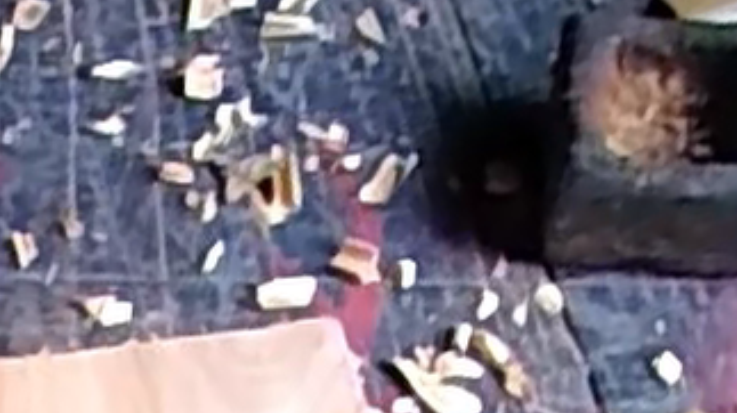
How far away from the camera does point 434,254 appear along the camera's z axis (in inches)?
13.63

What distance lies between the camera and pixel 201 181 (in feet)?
1.173

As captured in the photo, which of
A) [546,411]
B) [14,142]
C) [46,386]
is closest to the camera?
[46,386]

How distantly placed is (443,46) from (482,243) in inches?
2.37

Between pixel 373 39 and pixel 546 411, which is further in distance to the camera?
pixel 373 39

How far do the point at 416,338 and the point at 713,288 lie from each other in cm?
6.0

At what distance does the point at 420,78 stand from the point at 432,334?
2.88 inches

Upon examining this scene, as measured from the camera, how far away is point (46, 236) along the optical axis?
0.346m

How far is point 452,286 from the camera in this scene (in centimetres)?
34.1

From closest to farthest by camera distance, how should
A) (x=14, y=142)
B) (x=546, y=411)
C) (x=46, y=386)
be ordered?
(x=46, y=386) < (x=546, y=411) < (x=14, y=142)

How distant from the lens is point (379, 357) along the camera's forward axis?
330mm

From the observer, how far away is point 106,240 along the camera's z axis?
346mm

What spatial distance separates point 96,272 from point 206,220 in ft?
0.085

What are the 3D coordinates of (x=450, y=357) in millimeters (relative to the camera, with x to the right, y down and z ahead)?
(16, 29, 330)

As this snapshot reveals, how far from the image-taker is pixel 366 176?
0.361 metres

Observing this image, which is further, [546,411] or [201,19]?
[201,19]

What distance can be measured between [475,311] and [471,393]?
0.019 m

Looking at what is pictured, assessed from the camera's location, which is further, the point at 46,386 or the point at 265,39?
the point at 265,39

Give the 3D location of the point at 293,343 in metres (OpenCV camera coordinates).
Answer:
(-0.011, 0.021, 0.258)

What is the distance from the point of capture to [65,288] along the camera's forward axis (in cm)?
33.7

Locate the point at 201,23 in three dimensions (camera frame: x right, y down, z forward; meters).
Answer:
(-0.038, -0.041, 0.390)

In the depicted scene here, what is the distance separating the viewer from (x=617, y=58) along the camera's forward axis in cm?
35.2
